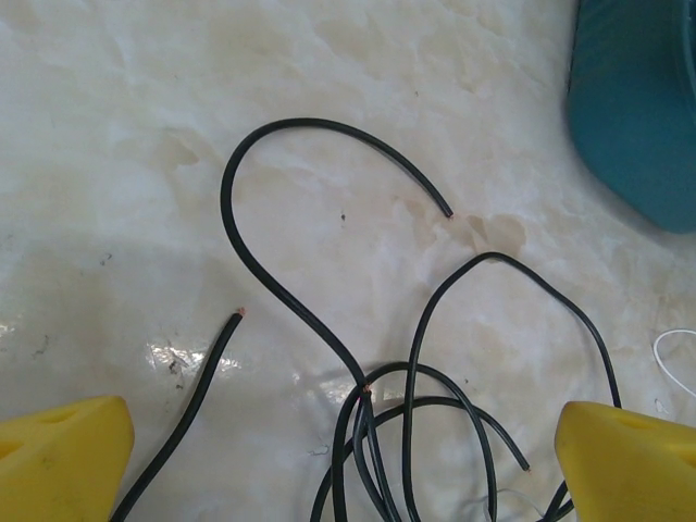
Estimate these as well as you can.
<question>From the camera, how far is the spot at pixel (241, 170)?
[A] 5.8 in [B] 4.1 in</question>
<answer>[A]</answer>
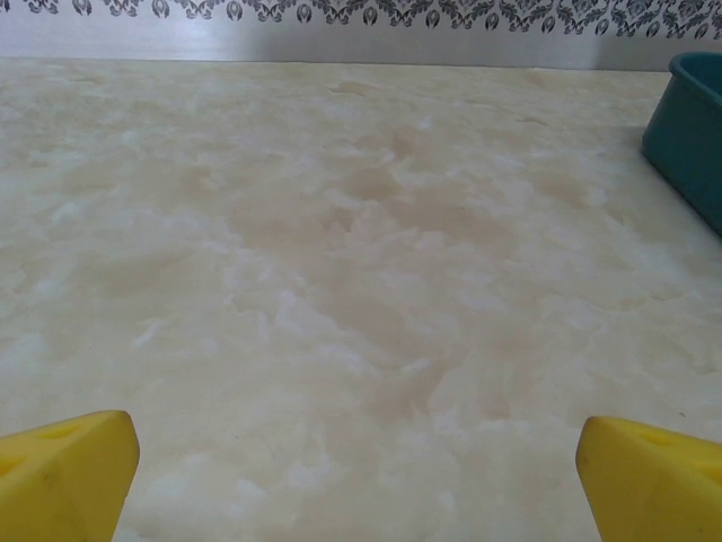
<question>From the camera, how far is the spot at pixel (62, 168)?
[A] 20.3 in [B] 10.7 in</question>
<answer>[B]</answer>
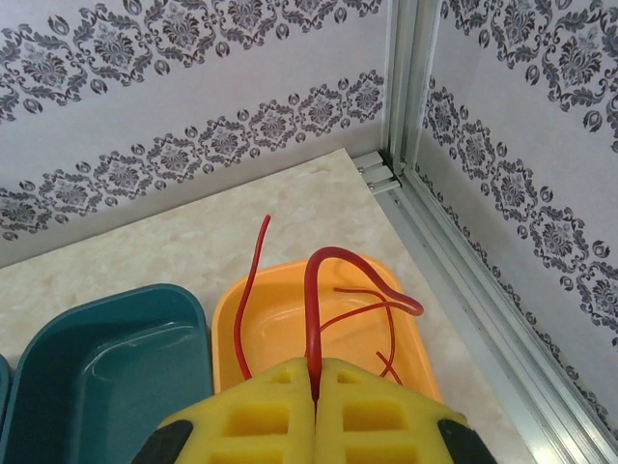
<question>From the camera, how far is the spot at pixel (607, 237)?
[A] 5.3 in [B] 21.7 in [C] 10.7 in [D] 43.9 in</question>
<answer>[C]</answer>
